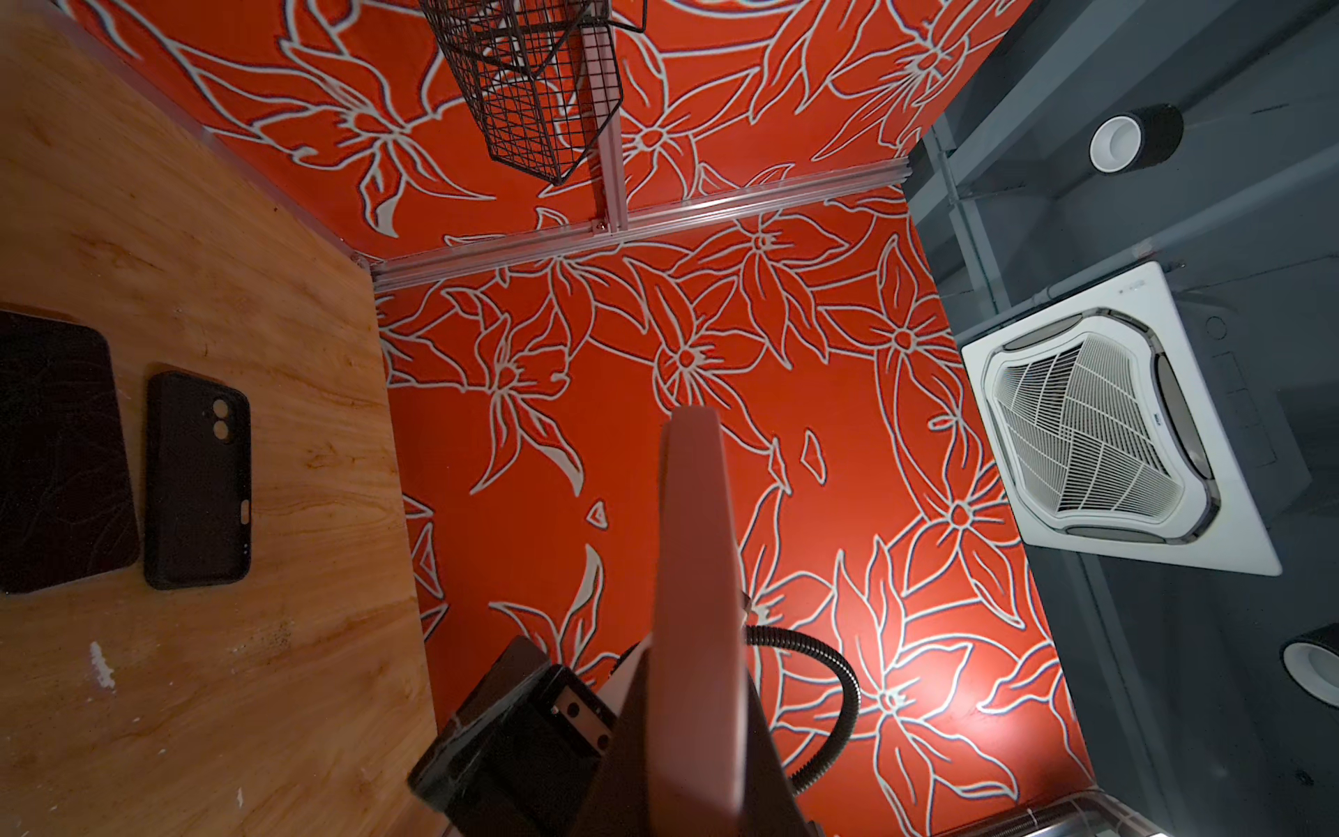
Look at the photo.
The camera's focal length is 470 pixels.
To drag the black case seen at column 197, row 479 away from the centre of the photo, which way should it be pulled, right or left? left
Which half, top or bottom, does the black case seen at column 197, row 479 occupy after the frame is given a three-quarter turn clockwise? bottom
